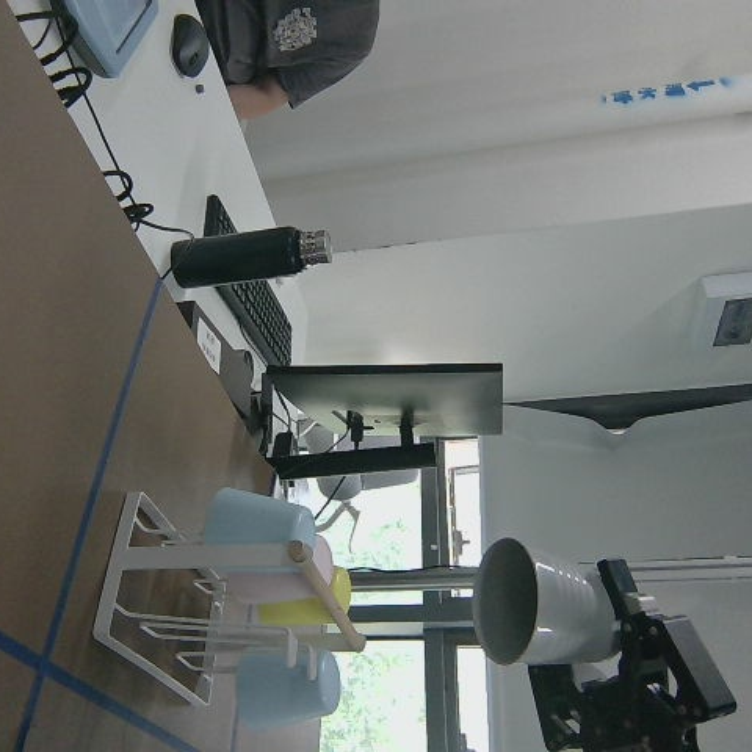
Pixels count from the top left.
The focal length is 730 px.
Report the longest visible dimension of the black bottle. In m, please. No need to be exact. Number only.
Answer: 0.23
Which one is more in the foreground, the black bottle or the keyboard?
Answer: black bottle
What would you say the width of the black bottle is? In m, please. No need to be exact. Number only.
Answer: 0.06
